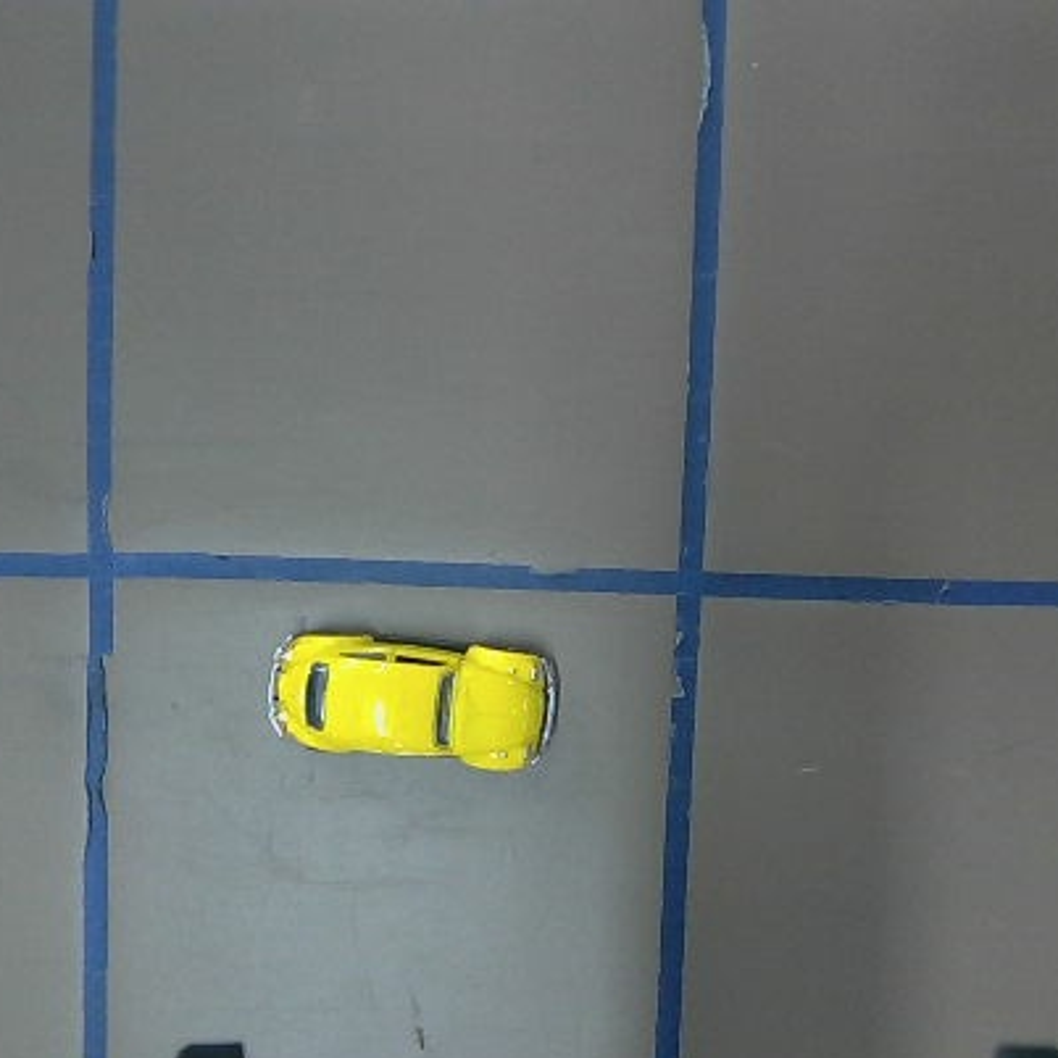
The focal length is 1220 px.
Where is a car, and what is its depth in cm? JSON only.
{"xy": [419, 704], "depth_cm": 46.4}
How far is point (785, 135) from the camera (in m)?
0.477
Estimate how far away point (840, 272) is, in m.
0.480
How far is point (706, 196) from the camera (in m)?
0.480
